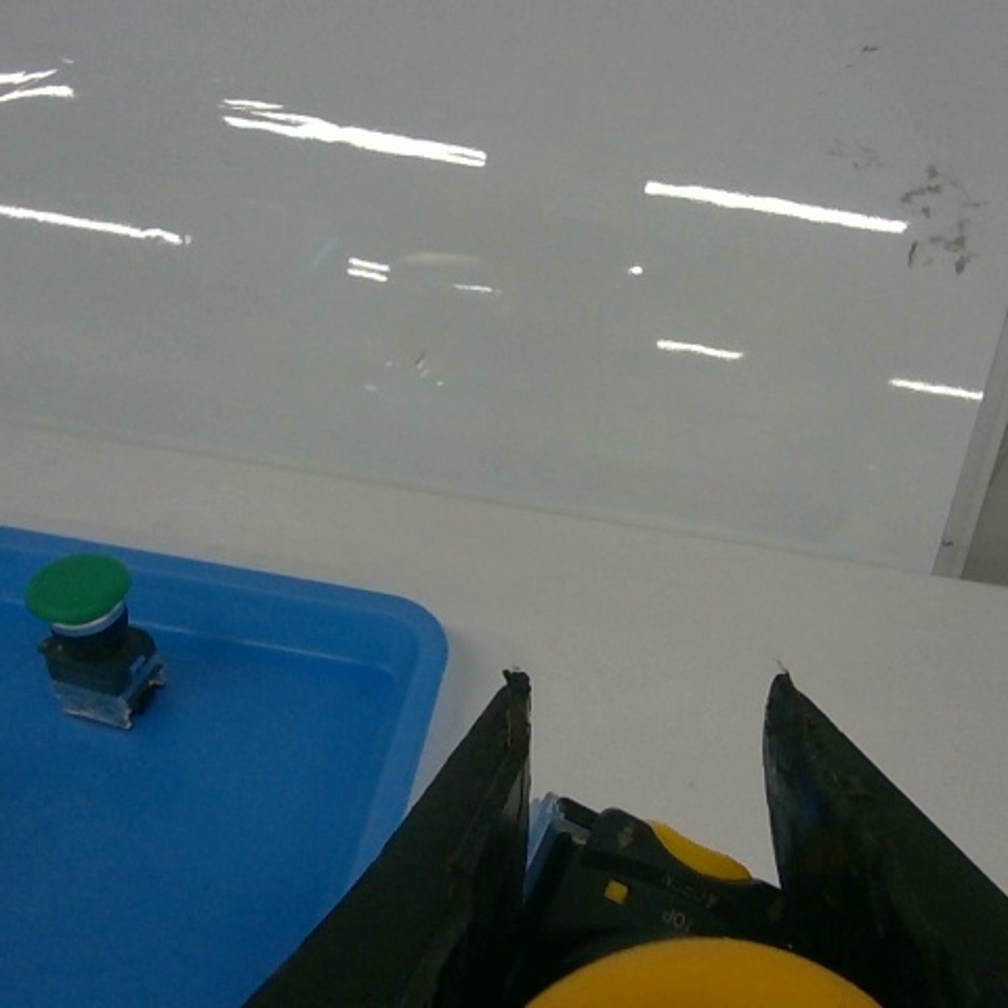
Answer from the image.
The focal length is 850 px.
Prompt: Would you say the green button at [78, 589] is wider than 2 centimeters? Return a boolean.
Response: true

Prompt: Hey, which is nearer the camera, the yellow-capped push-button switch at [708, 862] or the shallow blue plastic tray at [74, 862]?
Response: The yellow-capped push-button switch is in front.

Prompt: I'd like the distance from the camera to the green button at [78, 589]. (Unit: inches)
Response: That's 13.3 inches.

